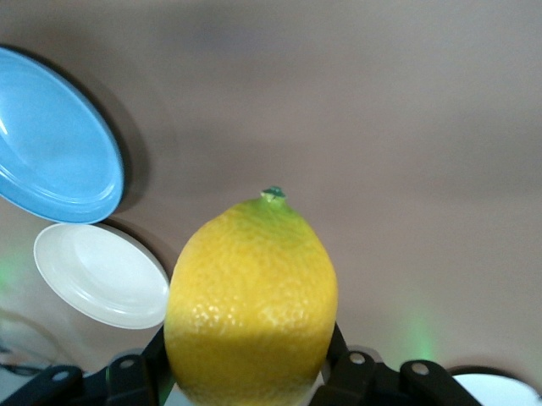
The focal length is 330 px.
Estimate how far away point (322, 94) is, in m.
0.28
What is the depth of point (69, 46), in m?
0.30
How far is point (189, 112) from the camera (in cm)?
31.3
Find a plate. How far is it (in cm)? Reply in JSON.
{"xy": [61, 162], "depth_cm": 36.7}
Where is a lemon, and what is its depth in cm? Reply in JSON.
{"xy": [249, 323], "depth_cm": 9.9}
